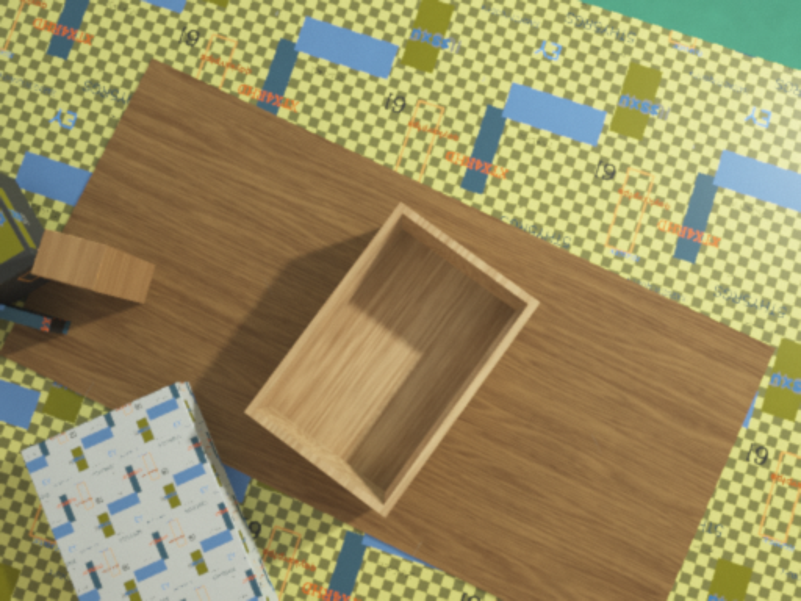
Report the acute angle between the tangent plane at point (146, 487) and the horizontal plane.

roughly 0°

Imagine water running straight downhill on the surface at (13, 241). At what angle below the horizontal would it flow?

roughly 1°

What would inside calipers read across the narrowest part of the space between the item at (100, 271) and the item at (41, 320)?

roughly 3.3 centimetres

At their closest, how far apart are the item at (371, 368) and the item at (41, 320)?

roughly 18.3 centimetres

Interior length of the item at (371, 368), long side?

roughly 19.2 centimetres

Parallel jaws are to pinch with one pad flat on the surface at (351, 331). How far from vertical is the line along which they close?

roughly 0°

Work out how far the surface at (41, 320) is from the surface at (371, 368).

roughly 27.7 centimetres

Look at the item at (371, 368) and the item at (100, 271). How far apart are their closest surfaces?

roughly 13.8 centimetres

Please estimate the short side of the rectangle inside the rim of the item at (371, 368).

roughly 12.2 centimetres

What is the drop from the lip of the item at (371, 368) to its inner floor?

roughly 6.7 centimetres

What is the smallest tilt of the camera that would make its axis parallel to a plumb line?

roughly 5°

